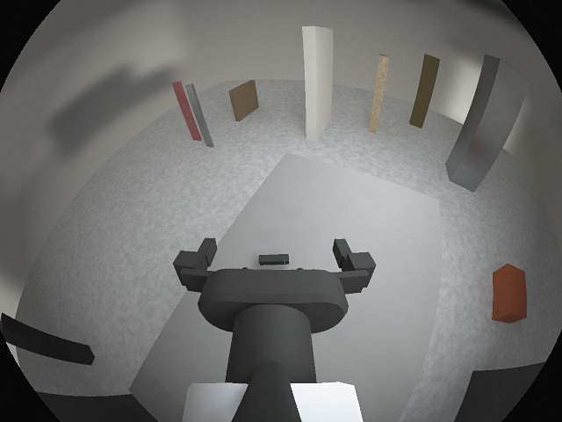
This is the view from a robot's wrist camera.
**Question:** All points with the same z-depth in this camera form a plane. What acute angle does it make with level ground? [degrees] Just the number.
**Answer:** 38

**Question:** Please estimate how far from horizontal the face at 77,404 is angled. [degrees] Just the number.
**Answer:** 90

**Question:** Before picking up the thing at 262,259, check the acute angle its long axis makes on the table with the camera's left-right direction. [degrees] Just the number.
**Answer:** 1

